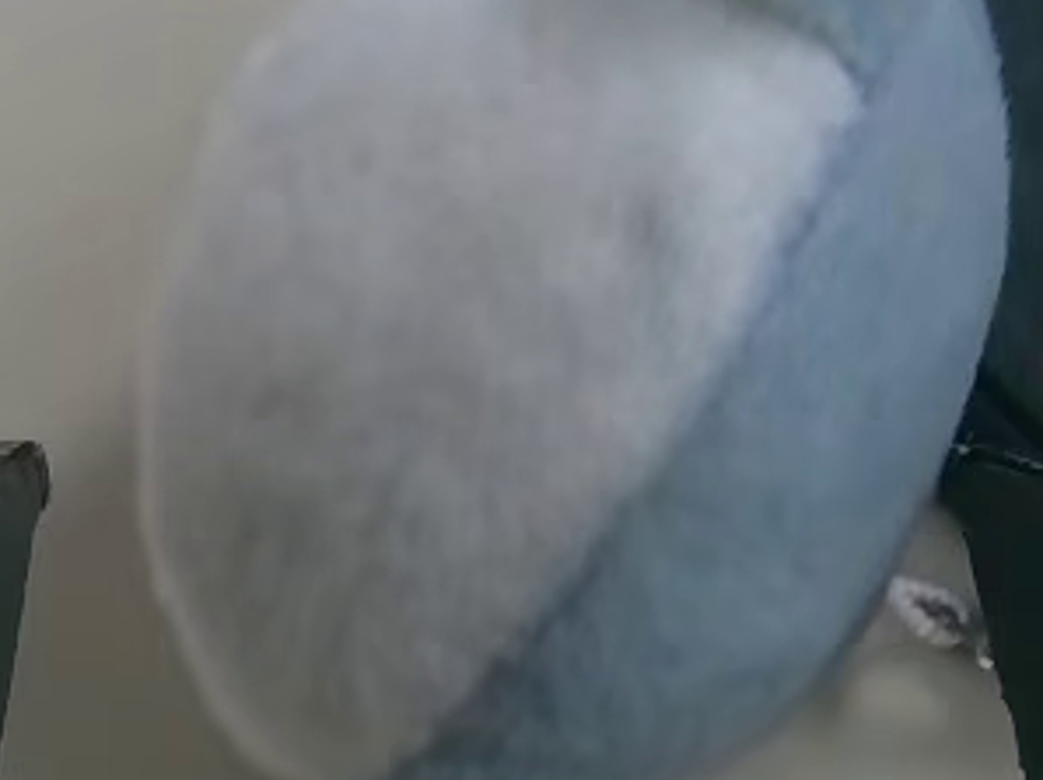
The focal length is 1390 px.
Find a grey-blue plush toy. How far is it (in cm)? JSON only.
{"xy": [586, 260], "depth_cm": 7.5}
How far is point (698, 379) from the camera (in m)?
0.07
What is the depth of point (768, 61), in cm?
7.7
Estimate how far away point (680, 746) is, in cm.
7.9
